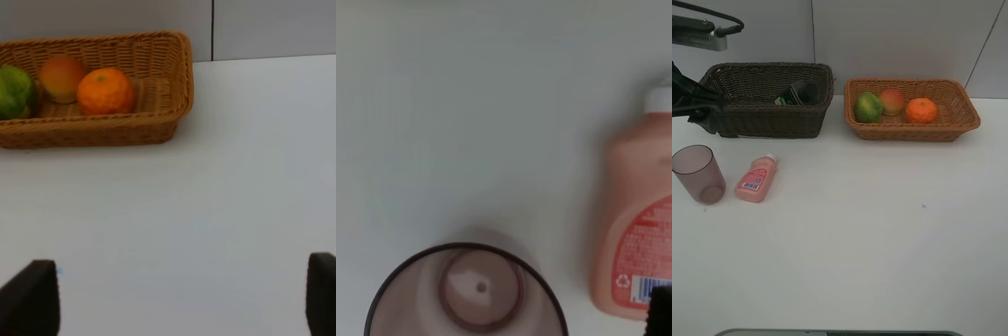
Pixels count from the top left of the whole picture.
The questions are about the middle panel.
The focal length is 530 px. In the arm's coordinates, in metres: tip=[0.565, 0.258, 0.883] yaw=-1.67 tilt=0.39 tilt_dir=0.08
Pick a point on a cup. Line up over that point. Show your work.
Cup: at (466, 323)
Spot straight below the gripper: (488, 227)
Offset right in the picture: about -0.012 m
Offset up in the picture: about -0.049 m
Picture right, in the arm's axes = (cos(yaw), sin(yaw)) = (cos(-1.67), sin(-1.67)) = (-0.099, -0.995)
Picture up, in the arm's axes = (-sin(yaw), cos(yaw)) = (0.995, -0.099)
Move = offset right * picture right + offset up * picture up = -0.012 * (-0.099, -0.995) + (-0.049) * (0.995, -0.099) = (-0.048, 0.017) m
Goal = tip + move = (0.565, 0.258) + (-0.048, 0.017) = (0.517, 0.275) m
Length of the move = sqrt((-0.048)^2 + 0.017^2) = 0.051 m
Lined up already (within 0.02 m)? 0.051 >= 0.02, so no
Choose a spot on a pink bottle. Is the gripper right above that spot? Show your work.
Pink bottle: at (662, 217)
Spot straight below the gripper: (488, 227)
Offset right in the picture: about 0.079 m
Offset up in the picture: about 0.009 m
Picture right, in the arm's axes = (cos(yaw), sin(yaw)) = (cos(-1.67), sin(-1.67)) = (-0.099, -0.995)
Picture up, in the arm's axes = (-sin(yaw), cos(yaw)) = (0.995, -0.099)
Move = offset right * picture right + offset up * picture up = 0.079 * (-0.099, -0.995) + 0.009 * (0.995, -0.099) = (0.001, -0.079) m
Goal = tip + move = (0.565, 0.258) + (0.001, -0.079) = (0.566, 0.179) m
Length of the move = sqrt(0.001^2 + (-0.079)^2) = 0.079 m
Lined up (within 0.02 m)? 0.079 >= 0.02, so no
